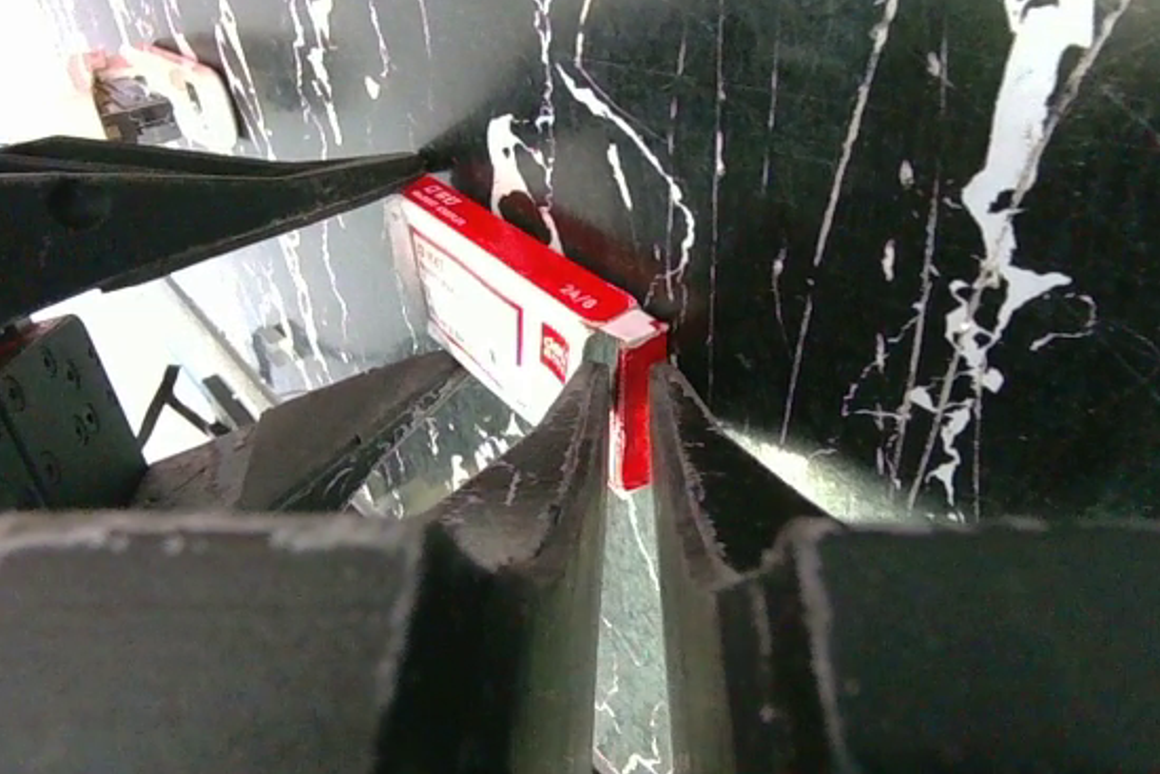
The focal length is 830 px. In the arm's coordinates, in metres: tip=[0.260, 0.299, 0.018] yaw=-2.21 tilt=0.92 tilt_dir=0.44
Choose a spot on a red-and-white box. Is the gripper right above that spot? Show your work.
Red-and-white box: at (522, 313)
Going straight down, the gripper lands at: (631, 386)
Offset right in the image ~ -0.025 m
Offset up in the image ~ 0.007 m
Image right, in the arm's axes = (cos(yaw), sin(yaw)) = (cos(-2.21), sin(-2.21)) = (-0.597, -0.803)
Image up, in the arm's axes = (-sin(yaw), cos(yaw)) = (0.803, -0.597)
Move = offset right * image right + offset up * image up = -0.025 * (-0.597, -0.803) + 0.007 * (0.803, -0.597) = (0.021, 0.016) m
Goal = tip + move = (0.260, 0.299) + (0.021, 0.016) = (0.281, 0.315) m
Length of the move = sqrt(0.021**2 + 0.016**2) = 0.026 m
Lined up (within 0.02 m)? 0.026 >= 0.02, so no
